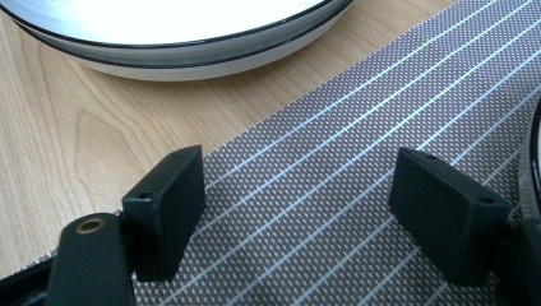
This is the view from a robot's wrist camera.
Measured from the camera, the striped mat seen at (332, 153) is 11 cm away.
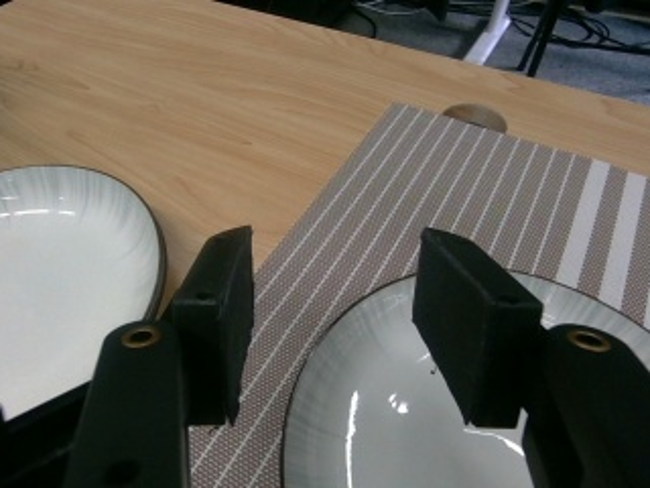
Measured from the camera, the placemat seen at (490, 192) is 30 cm away.
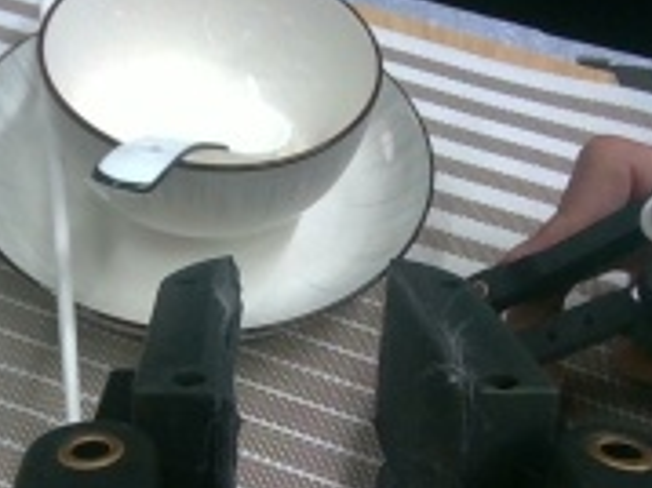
Measured from the camera, the saucer seen at (12, 209) is 28 cm away.
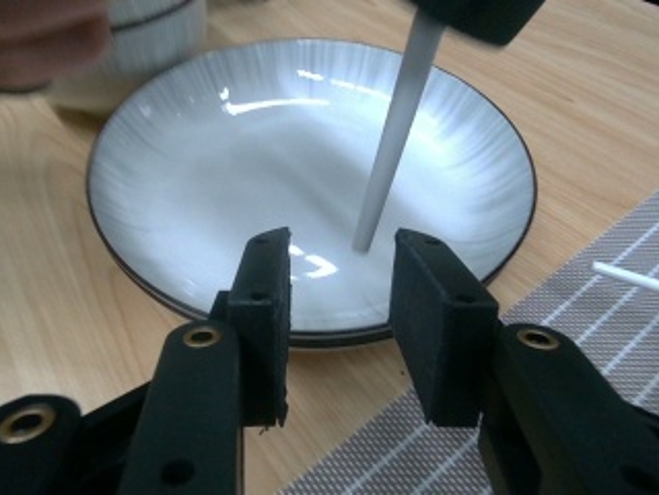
Measured from the camera, the plate seen at (171, 163) is 21 cm away.
